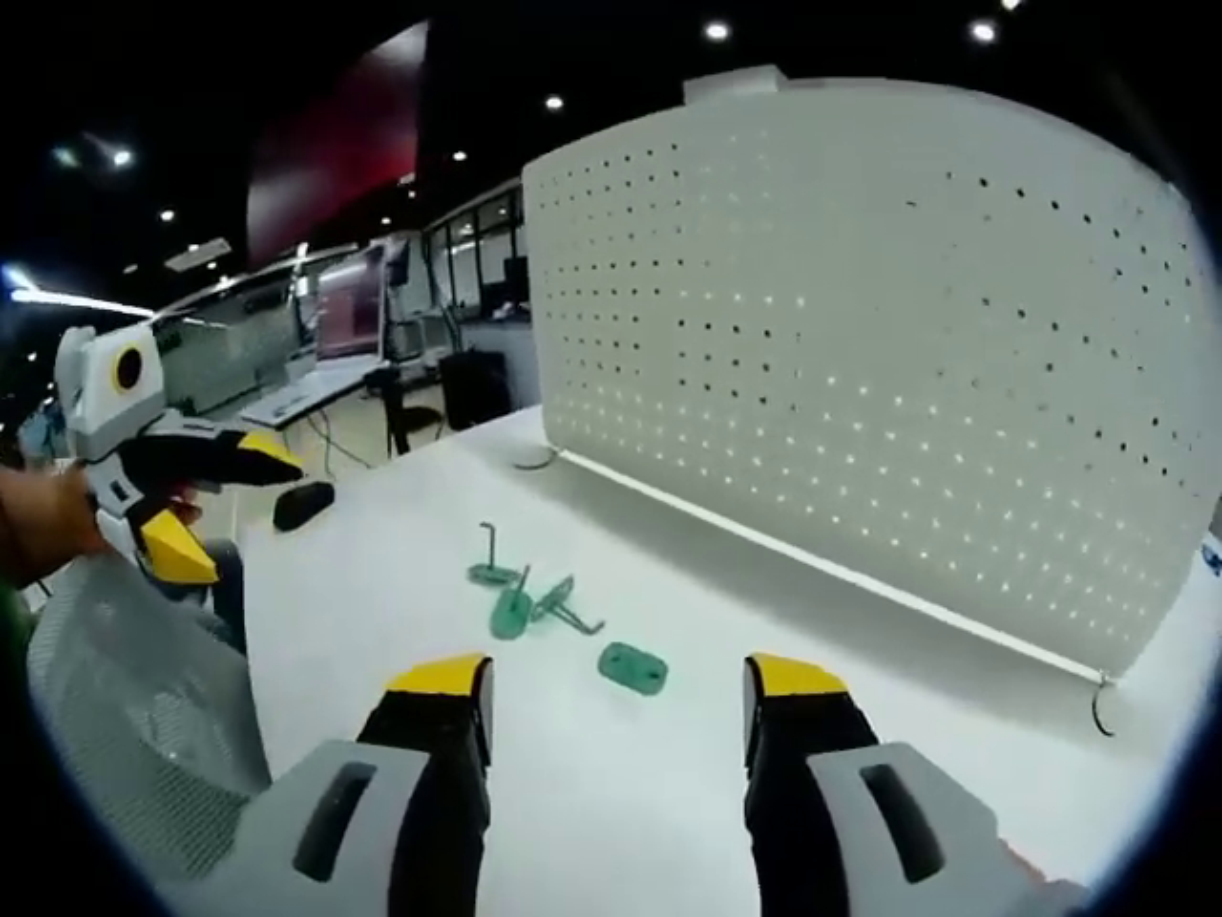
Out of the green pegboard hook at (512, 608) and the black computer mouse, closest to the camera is the green pegboard hook.
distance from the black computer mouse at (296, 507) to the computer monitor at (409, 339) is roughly 448.5 cm
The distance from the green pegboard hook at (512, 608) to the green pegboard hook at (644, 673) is 10.8 cm.
